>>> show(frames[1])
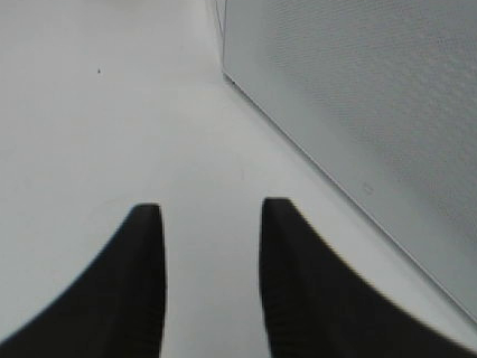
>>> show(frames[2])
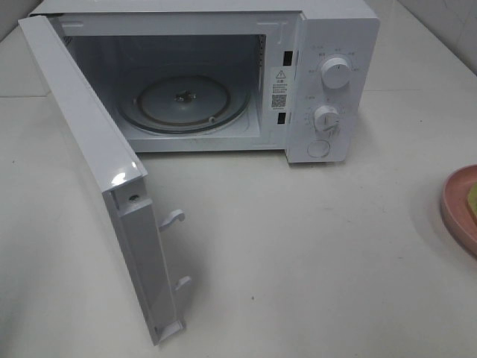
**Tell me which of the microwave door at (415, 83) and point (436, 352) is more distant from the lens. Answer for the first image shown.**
the microwave door at (415, 83)

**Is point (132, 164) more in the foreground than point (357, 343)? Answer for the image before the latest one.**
no

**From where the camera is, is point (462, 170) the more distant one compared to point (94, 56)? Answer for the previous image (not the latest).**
no

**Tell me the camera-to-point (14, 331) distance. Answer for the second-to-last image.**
36.4 cm

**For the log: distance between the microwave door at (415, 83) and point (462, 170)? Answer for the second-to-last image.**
5.5 cm

